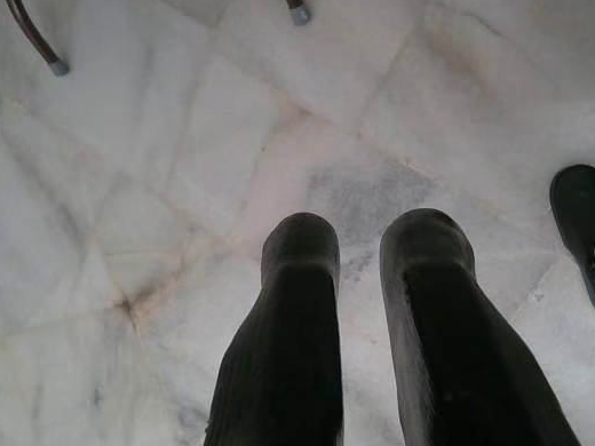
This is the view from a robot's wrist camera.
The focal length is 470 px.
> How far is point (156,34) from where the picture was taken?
The depth is 0.737m.
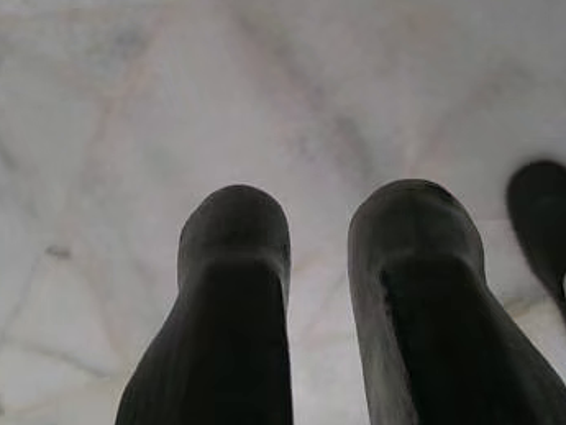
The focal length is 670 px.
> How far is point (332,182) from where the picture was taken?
The depth is 0.636m.
